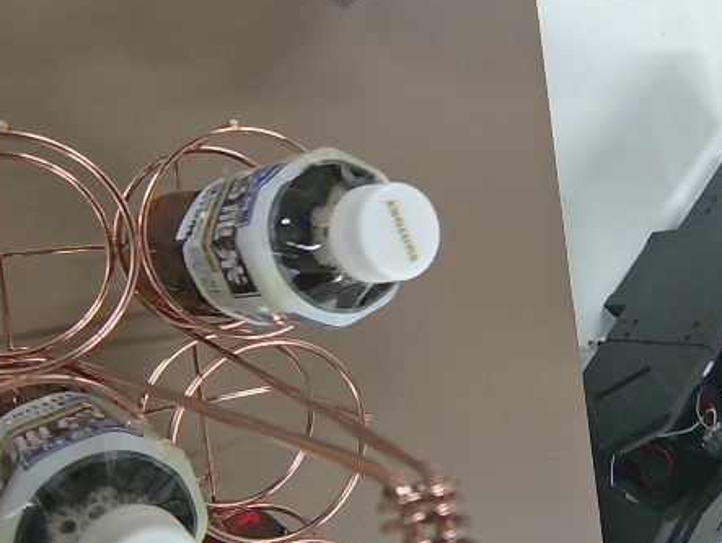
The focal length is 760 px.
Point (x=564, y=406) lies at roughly 57 cm from the camera.
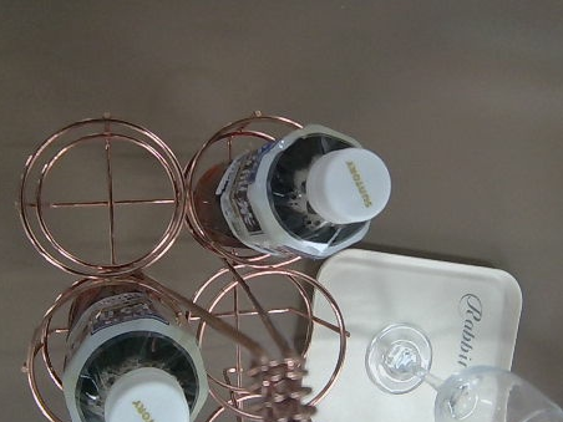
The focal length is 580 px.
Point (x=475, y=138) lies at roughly 57 cm from the camera.
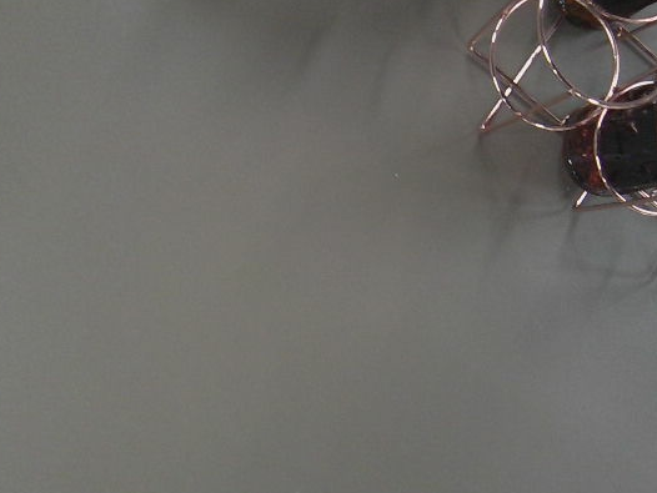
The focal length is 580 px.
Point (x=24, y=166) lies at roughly 37 cm from the camera.
